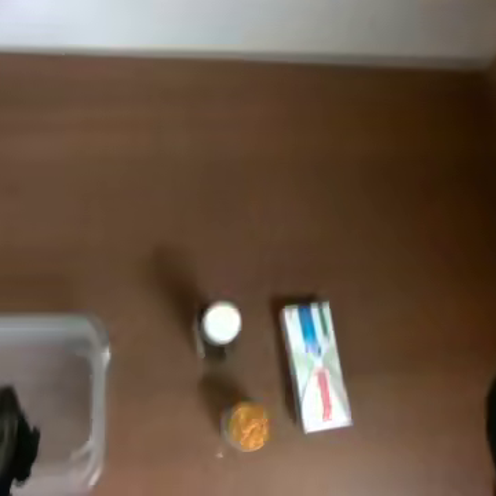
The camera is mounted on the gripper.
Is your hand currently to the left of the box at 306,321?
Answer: Yes
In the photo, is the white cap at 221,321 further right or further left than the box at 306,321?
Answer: left
